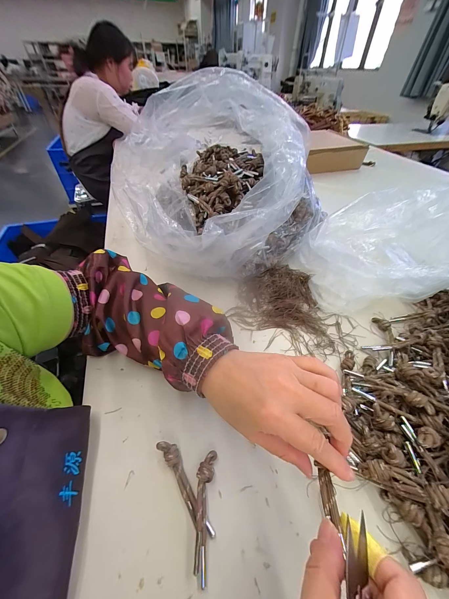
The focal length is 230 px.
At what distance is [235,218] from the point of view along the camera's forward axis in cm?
32.5

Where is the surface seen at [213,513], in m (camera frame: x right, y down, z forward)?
(-0.011, 0.198, 0.215)

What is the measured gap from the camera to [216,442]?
0.252 meters

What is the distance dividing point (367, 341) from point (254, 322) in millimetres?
173

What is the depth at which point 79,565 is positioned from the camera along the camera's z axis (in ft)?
0.619

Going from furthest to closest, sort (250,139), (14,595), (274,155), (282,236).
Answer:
(250,139) → (282,236) → (274,155) → (14,595)

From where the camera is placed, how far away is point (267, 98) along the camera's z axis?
33.6 centimetres

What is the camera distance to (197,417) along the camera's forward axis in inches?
10.66

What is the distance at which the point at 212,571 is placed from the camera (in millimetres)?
191

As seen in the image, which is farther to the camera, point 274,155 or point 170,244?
point 170,244

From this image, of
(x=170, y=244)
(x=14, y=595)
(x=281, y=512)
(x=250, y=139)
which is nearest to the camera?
(x=14, y=595)

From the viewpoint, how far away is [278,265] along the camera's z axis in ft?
1.474

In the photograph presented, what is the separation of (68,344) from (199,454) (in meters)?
0.516

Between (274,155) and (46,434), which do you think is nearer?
(46,434)

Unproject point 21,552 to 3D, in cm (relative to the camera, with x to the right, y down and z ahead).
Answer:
(-14.0, 17.5, 16.1)

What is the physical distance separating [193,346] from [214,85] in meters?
0.399

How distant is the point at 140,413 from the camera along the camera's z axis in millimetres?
272

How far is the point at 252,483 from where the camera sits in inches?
9.15

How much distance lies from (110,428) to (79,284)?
17.3cm

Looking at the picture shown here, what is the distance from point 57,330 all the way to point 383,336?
0.441 metres

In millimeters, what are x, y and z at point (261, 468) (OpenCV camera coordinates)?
(38, 175, 241)

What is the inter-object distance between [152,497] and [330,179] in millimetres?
986
